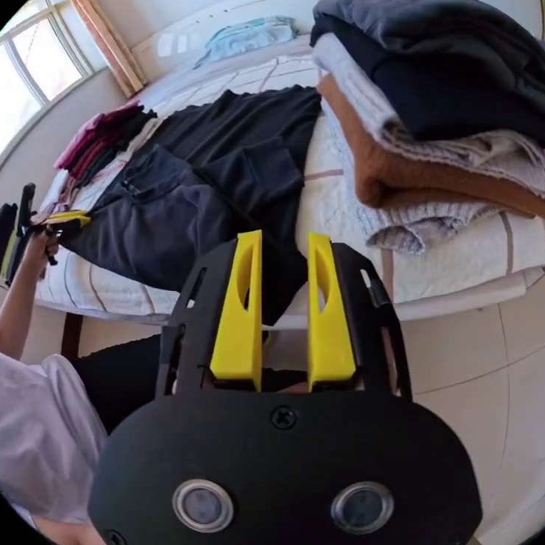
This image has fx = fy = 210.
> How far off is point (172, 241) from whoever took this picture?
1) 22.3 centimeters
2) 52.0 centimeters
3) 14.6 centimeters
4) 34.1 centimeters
4) 34.1 centimeters
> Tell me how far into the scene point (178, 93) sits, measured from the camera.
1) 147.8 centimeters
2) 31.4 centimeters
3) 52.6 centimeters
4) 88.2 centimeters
4) 88.2 centimeters
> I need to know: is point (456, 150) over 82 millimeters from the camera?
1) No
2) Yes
2) Yes
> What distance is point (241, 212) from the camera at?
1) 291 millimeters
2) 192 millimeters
1) 291 millimeters
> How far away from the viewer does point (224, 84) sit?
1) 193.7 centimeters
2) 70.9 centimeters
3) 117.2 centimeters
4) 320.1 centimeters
2) 70.9 centimeters
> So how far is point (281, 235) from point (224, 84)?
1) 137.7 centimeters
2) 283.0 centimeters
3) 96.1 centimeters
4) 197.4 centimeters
3) 96.1 centimeters
